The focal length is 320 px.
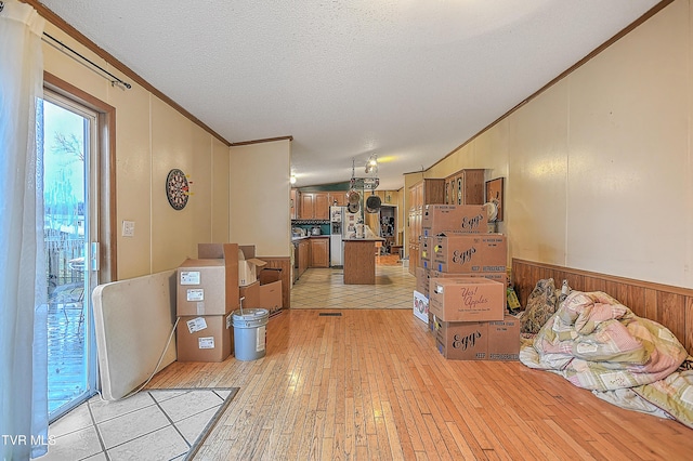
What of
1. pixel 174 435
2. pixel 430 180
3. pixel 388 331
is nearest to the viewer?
pixel 174 435

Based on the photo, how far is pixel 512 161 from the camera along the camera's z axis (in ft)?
14.1

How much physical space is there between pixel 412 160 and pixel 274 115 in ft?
13.7

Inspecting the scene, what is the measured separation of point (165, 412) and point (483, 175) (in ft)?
16.5

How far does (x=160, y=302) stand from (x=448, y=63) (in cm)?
324

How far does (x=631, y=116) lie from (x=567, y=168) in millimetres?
771

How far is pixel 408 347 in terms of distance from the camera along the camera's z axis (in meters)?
3.14

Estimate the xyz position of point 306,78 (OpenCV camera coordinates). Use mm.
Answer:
(-355, -1368, 2852)

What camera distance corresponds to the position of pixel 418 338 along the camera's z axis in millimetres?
3420

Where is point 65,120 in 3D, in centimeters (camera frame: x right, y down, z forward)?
(-188, -74, 213)

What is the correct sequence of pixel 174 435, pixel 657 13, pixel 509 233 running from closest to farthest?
1. pixel 174 435
2. pixel 657 13
3. pixel 509 233

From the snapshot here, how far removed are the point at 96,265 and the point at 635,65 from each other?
168 inches

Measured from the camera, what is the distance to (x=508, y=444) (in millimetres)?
1729

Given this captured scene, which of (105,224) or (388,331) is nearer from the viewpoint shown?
(105,224)

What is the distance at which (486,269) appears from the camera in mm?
3352

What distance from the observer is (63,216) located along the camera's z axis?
2127 millimetres

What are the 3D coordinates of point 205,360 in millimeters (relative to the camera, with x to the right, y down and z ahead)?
(-1261, 1164, 2830)

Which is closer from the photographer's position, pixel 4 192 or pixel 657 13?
pixel 4 192

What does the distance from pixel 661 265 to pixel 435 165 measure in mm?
5811

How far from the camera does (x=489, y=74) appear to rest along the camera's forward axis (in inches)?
120

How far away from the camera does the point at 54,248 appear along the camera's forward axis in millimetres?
2061

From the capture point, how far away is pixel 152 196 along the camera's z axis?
112 inches
